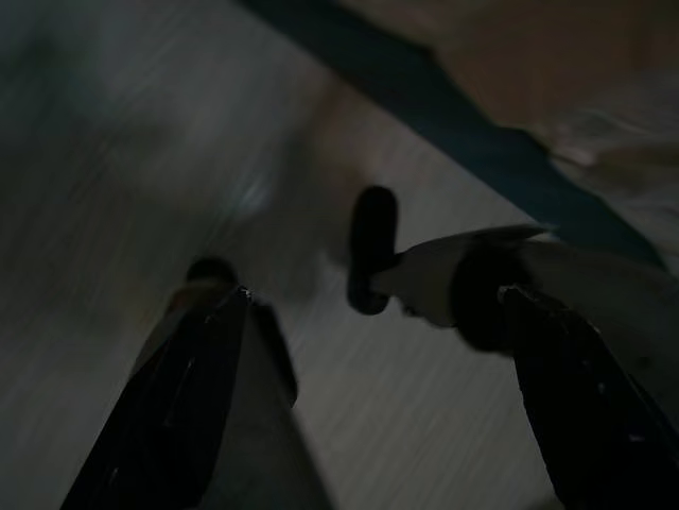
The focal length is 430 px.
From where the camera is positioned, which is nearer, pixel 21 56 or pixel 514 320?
pixel 514 320

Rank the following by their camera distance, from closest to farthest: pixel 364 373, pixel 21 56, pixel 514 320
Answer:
pixel 514 320, pixel 21 56, pixel 364 373

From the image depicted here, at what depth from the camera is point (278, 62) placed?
56.4cm

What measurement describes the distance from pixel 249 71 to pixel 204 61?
0.186 feet

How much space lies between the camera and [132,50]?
51.7 centimetres

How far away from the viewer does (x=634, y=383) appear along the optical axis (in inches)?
2.83

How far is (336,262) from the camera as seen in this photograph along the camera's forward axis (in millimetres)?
636

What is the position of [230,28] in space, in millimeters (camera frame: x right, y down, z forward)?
(-141, -284, 541)

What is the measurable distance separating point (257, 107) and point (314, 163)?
0.105 meters

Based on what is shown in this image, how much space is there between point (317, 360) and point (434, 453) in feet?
0.911

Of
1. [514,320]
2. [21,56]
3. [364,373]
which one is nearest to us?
[514,320]

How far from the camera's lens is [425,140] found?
2.124 feet

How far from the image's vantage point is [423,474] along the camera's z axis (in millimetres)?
736

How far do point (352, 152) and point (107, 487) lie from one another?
58.7 cm

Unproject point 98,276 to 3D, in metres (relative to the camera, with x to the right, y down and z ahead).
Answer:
(-0.306, 0.028, 0.538)

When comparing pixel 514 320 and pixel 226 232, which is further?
pixel 226 232

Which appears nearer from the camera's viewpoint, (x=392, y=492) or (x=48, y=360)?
(x=48, y=360)

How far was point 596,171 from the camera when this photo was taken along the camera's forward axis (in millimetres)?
374

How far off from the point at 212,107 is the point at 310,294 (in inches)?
11.17

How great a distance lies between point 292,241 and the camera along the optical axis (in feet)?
2.004

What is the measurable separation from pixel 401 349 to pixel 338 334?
0.110 m

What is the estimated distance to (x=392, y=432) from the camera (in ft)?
2.322

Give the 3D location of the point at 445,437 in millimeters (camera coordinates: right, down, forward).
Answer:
(175, 314, 741)
